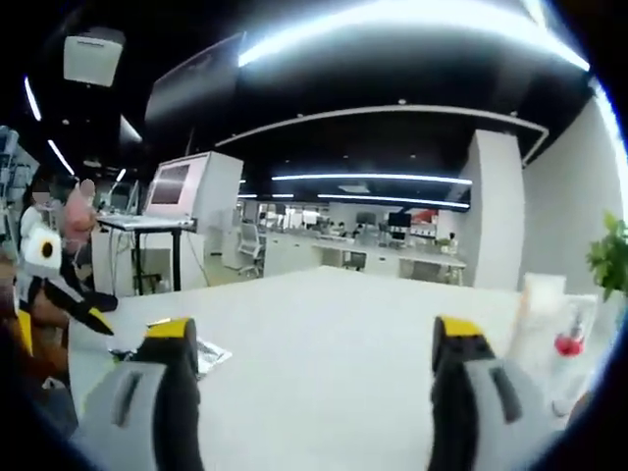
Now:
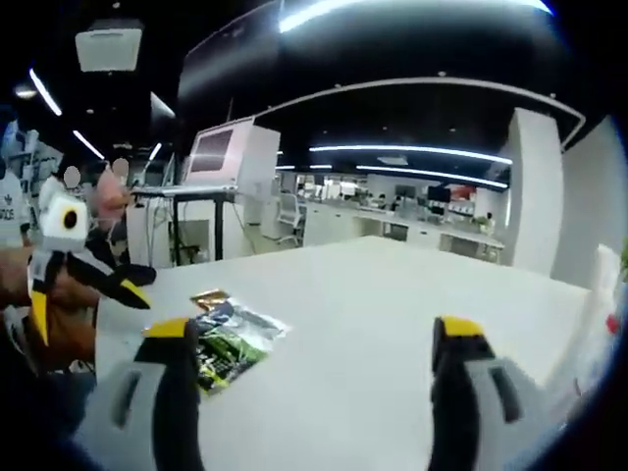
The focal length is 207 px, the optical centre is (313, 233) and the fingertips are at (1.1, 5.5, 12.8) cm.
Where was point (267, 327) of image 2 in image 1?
[208, 352]
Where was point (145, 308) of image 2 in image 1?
[109, 334]
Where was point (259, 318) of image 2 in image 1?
[202, 345]
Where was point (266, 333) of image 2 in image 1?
[207, 358]
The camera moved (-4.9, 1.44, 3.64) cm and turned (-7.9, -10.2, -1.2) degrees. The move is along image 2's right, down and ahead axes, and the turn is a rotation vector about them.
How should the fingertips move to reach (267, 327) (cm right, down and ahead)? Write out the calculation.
Same point in image 1: (208, 352)
Lens distortion: too large to triangulate
Depth by eye: about 26.1 cm
Right of the camera: about -6.4 cm
Down from the camera: about 13.1 cm
From the fingertips = (right, down, depth) - fingertips = (-6.4, 13.1, 26.1) - (1.1, 5.5, 12.8) = (-7.5, 7.6, 13.3) cm
Between the fingers? no
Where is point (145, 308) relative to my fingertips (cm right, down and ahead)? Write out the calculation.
Same point in image 1: (109, 334)
Lens distortion: too large to triangulate
Depth by eye: about 17.6 cm
Right of the camera: about -20.3 cm
Down from the camera: about 9.1 cm
From the fingertips = (right, down, depth) - fingertips = (-20.3, 9.1, 17.6) - (1.1, 5.5, 12.8) = (-21.4, 3.6, 4.8) cm
Between the fingers? no
